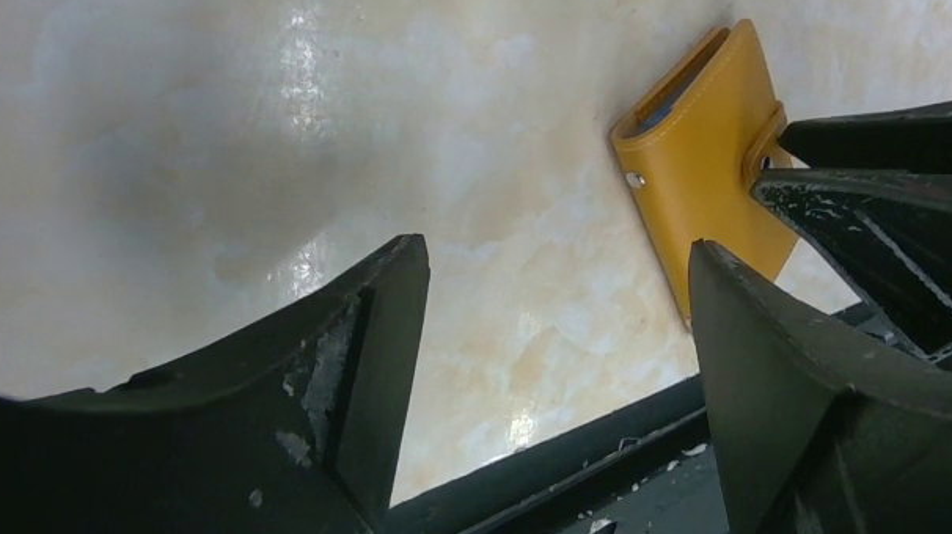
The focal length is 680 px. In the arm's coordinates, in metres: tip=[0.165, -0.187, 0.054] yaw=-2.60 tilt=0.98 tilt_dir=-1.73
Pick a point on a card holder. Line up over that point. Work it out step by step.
Card holder: pixel (696, 134)
Spot straight below the gripper: (438, 220)
Error right in the image ≈ 0.091 m
Error up in the image ≈ 0.017 m
Image right, in the arm's axes = (cos(yaw), sin(yaw)) = (cos(-2.60), sin(-2.60)) = (-0.857, -0.516)
Image up, in the arm's axes = (-sin(yaw), cos(yaw)) = (0.516, -0.857)
Move = error right × image right + error up × image up = 0.091 × (-0.857, -0.516) + 0.017 × (0.516, -0.857) = (-0.069, -0.062) m
Goal = tip + move = (0.165, -0.187) + (-0.069, -0.062) = (0.096, -0.249) m
Distance to move = √((-0.069)² + (-0.062)²) = 0.093 m
Lined up before moving (within 0.02 m)? 0.093 ≥ 0.02, so no
